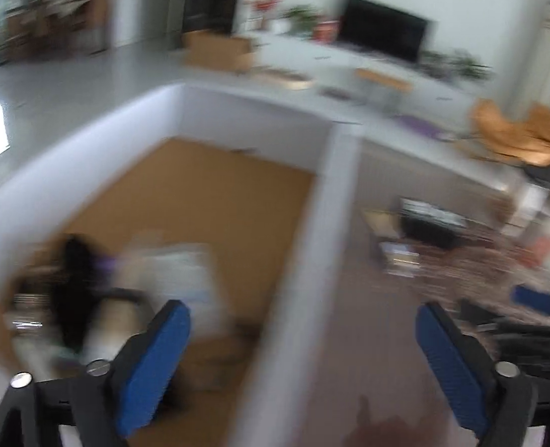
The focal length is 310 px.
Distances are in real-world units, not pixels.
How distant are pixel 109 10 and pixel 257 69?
2401 mm

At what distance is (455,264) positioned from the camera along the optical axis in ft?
1.247

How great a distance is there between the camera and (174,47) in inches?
124.44

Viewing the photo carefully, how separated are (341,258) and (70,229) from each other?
332mm

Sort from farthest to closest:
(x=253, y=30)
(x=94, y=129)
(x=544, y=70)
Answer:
(x=253, y=30) → (x=544, y=70) → (x=94, y=129)

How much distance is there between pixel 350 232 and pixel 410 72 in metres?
2.624

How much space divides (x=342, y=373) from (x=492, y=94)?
3.169 metres

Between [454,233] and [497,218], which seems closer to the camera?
[454,233]

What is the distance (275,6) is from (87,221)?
313.4 cm

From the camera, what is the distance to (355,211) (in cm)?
43.6

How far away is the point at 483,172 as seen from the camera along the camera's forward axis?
197.8 cm

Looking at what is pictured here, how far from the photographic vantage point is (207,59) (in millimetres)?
2567

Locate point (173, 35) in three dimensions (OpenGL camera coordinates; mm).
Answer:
(-1226, 2170, -3009)

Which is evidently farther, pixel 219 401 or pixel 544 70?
pixel 544 70

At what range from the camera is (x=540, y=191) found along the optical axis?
0.448 meters

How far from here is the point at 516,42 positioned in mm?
1883

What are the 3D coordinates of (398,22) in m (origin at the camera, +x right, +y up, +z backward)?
(1.104, 1.858, -2.252)

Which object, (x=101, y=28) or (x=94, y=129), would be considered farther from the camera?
(x=101, y=28)

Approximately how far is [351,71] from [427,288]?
268.3 centimetres

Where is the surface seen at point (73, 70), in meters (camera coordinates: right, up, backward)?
(-2.179, 1.595, -2.478)

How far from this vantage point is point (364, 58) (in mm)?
2426

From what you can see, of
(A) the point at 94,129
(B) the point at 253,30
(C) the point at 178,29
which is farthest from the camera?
(C) the point at 178,29

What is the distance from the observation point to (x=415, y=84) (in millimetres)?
2383
